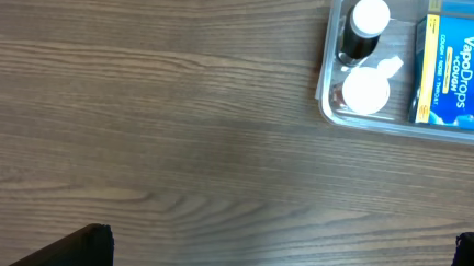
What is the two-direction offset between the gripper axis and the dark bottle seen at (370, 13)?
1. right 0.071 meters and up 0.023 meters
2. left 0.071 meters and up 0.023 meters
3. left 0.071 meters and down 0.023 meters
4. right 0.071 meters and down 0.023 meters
1.
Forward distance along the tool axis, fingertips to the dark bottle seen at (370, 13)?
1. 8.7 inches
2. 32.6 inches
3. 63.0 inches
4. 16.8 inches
1.
